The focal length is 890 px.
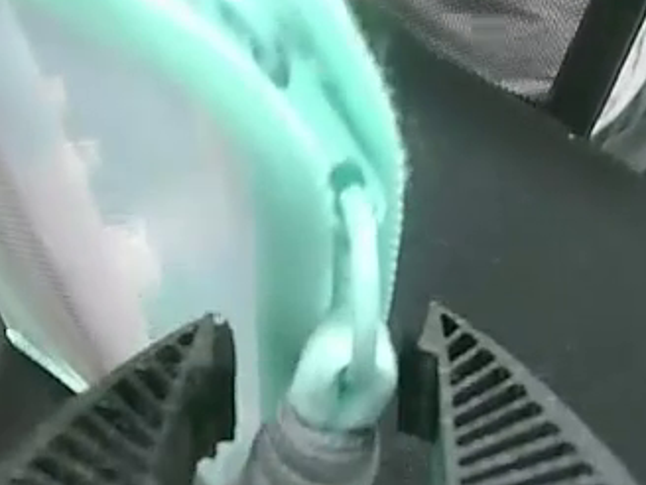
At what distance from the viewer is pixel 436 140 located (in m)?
0.432

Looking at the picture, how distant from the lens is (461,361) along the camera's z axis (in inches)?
4.59

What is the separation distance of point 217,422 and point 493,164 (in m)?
0.326

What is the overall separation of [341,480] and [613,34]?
52.0cm

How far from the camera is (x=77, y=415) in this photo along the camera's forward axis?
106 mm

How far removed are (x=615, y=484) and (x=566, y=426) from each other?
0.033 feet

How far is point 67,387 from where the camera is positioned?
274 mm

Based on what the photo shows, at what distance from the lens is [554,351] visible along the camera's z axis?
348 mm

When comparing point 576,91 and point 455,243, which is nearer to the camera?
point 455,243

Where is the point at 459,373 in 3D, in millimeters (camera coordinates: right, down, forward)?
(17, 17, 115)

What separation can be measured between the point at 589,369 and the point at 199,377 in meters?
0.259

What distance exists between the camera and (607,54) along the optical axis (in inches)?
23.28

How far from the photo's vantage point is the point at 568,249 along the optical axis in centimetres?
39.7

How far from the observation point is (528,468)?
0.097 meters

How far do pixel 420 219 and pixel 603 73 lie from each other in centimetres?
28.0

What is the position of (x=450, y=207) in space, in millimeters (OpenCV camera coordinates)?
(56, -15, 395)

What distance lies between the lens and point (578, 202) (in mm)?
427

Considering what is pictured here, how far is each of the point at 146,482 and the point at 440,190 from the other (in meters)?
0.318

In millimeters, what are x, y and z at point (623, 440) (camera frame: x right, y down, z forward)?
(106, 70, 325)
